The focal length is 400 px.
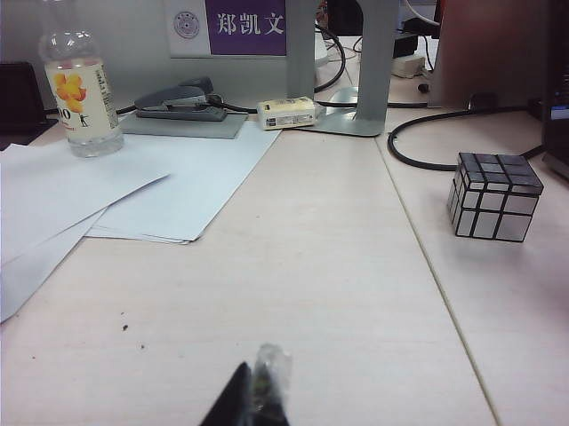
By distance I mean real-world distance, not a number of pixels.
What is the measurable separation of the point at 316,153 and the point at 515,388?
343mm

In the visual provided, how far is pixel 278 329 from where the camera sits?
279 millimetres

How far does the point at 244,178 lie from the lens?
0.461 meters

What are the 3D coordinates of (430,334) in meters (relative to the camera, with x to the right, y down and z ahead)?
(0.095, 0.083, 0.274)

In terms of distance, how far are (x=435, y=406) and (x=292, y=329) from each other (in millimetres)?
98

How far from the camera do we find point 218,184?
0.449 m

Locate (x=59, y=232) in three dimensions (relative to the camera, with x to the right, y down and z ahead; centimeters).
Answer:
(-21.3, 1.9, 37.6)

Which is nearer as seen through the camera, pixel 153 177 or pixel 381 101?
pixel 153 177

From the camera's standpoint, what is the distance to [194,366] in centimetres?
25.5

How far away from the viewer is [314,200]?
0.421m

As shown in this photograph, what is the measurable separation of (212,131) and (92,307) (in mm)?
334

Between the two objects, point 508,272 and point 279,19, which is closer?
point 508,272

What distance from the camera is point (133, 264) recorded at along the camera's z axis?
0.338 m

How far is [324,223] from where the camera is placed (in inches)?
15.16

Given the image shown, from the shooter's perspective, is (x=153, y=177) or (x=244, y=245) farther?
(x=153, y=177)

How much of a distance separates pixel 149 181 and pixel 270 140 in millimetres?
175

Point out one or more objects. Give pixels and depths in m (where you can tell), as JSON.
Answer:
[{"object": "stapler", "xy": [179, 98], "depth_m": 0.599}, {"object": "silver mirror cube", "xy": [495, 196]}, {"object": "bottle", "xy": [83, 89], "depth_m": 0.471}]

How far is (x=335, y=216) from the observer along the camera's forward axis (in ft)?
1.297
